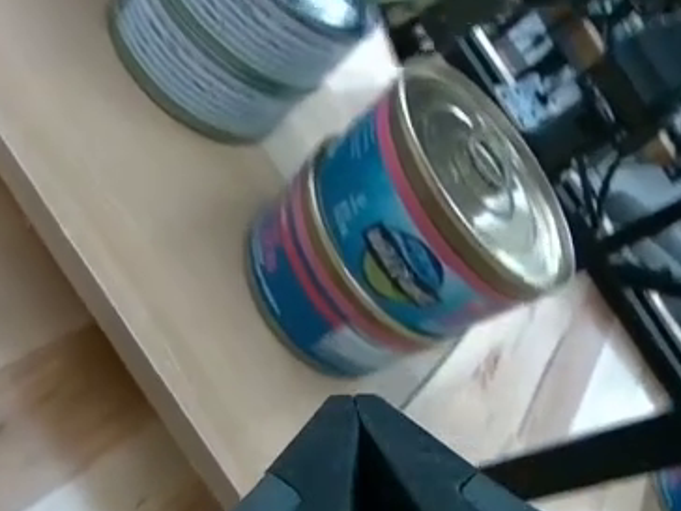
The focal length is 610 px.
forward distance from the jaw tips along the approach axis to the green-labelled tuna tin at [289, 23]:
5in
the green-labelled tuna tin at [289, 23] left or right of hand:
left
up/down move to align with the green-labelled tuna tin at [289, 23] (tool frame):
up by 3in
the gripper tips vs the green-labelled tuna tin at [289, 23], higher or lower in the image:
lower
